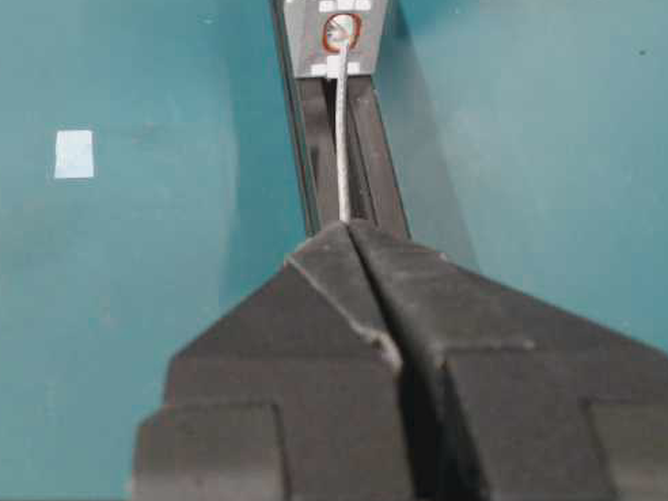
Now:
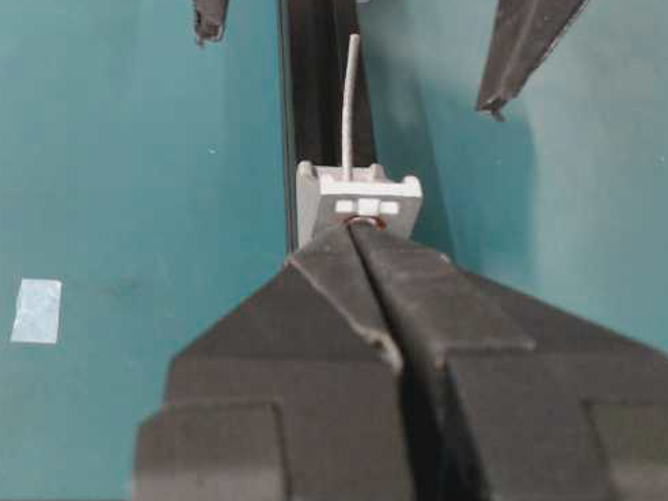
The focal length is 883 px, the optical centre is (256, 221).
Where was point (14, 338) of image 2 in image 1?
[57, 176]
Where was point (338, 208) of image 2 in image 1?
[322, 8]
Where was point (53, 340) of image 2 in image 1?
[91, 174]
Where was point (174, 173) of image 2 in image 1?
[178, 42]
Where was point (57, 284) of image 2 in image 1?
[88, 132]
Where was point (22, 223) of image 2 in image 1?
[52, 89]
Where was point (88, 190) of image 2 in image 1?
[106, 60]
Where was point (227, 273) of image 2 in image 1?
[232, 116]
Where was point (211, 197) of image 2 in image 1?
[212, 59]
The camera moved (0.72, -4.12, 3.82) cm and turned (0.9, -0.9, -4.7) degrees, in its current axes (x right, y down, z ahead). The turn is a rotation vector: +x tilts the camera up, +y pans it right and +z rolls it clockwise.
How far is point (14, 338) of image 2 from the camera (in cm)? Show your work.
Same point in image 1: (57, 176)
Lens distortion: small
Without the rotation = (57, 176) rotated by (-0.9, 0.9, 4.7) degrees = (75, 174)
Shift in y = 174 - 338 = -164 px
Pixels from centre = 174 - 221 = -47 px
Depth = (focal length * move down - pixels from centre * move ahead) / shift = (883 * (-4.12) - (-47) * 3.82) / (-164) = (-3637.96 - (-179.54)) / (-164) = -3458.42 / (-164) = 21.1 cm
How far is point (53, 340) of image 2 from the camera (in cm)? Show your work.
Same point in image 1: (91, 174)
Lens distortion: small
Without the rotation = (91, 174) rotated by (-0.9, 0.9, 4.7) degrees = (109, 175)
Shift in y = 175 - 340 = -165 px
Pixels from centre = 175 - 221 = -46 px
Depth = (focal length * move down - pixels from centre * move ahead) / shift = (883 * (-4.12) - (-46) * 3.82) / (-165) = (-3637.96 - (-175.72)) / (-165) = -3462.24 / (-165) = 21.0 cm
